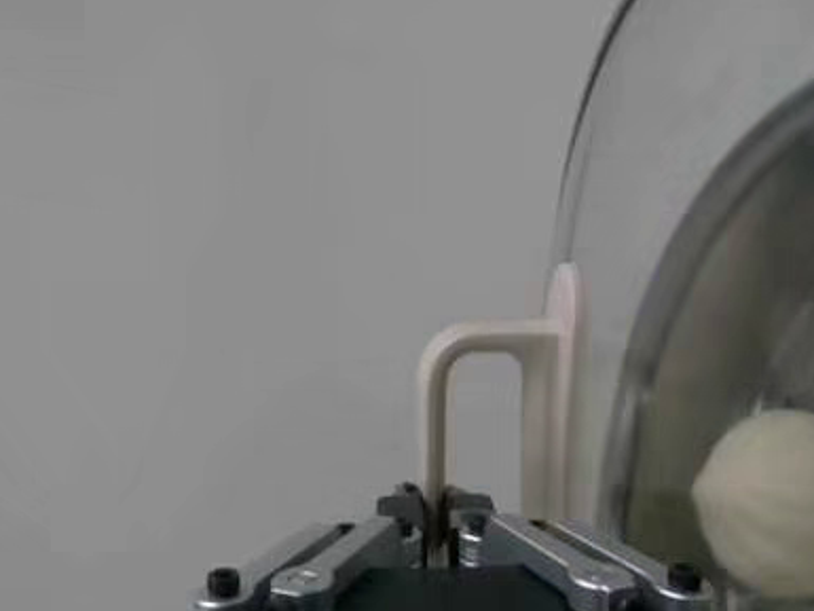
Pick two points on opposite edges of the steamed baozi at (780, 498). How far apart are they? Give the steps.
Physical size ≈ 7.7 cm
Endpoints: (780, 409), (780, 599)
Size in pixels = 599 − 409 = 190 px
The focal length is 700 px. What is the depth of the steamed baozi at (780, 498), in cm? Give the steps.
Distance from the camera = focal length × physical size / size in pixels = 700 × 7.7 / 190 = 28.4 cm
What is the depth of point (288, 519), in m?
0.524
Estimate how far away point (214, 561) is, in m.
0.525
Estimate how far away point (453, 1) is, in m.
0.495
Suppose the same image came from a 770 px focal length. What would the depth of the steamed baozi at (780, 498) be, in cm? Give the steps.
Distance from the camera = focal length × physical size / size in pixels = 770 × 7.7 / 190 = 31.2 cm
